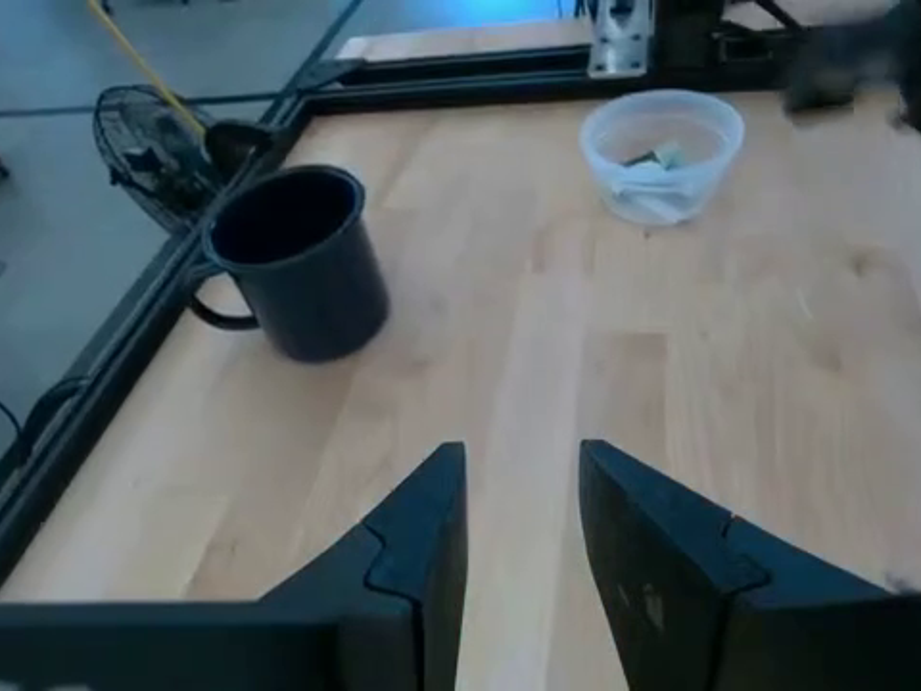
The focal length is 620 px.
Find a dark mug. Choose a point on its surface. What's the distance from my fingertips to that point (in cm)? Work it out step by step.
Where the fingertips would meet: at (517, 460), depth ≈ 11.0 cm
Dark mug: at (332, 285), depth ≈ 36.9 cm
Forward = object depth - fingertip depth = 36.9 - 11.0 = 25.9 cm
Right of the fingertips ≈ -8.6 cm
Down from the fingertips ≈ -5.9 cm
Straight-line distance = sqrt(forward^2 + right^2 + down^2) = sqrt(25.9^2 + (-8.6)^2 + (-5.9)^2) = 27.9 cm
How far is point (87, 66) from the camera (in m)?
3.527
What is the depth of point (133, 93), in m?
1.518
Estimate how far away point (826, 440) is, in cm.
30.9
